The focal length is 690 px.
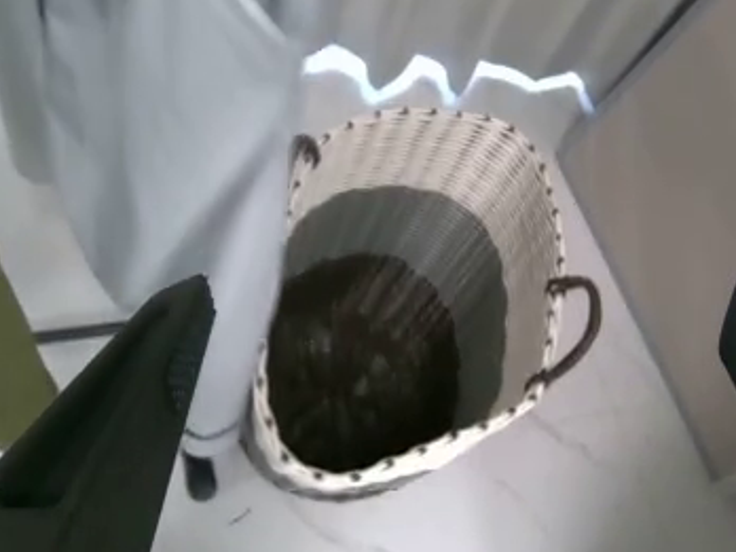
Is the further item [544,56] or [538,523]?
[544,56]

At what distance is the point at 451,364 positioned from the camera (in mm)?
1050

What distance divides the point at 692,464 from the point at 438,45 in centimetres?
99.4

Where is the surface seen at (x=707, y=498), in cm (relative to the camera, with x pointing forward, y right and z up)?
(122.8, 64.3, -42.1)

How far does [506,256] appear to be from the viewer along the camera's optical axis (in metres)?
0.947

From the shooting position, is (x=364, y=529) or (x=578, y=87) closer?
(x=364, y=529)

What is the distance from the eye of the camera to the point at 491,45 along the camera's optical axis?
1477mm

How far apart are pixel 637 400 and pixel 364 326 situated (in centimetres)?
57.9

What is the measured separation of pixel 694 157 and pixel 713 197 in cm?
9.1

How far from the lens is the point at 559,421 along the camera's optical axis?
121.5cm

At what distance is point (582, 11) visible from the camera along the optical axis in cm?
144.3

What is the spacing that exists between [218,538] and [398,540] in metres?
0.271

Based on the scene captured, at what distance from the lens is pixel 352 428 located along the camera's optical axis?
1080 millimetres

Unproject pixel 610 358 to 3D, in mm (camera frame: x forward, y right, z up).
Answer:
(1327, 482, -164)

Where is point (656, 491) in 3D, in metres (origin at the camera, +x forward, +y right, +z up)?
(1.207, 0.533, -0.399)

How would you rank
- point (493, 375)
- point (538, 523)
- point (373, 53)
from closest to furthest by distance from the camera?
point (493, 375) → point (538, 523) → point (373, 53)

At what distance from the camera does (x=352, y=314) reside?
1.127 metres

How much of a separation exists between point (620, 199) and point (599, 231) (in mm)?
89

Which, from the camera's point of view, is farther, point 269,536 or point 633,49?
point 633,49

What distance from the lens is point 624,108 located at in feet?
4.671

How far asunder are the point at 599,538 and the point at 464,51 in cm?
101.7

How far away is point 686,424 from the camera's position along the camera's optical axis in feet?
4.215

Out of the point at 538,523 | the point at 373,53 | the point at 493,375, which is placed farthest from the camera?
the point at 373,53
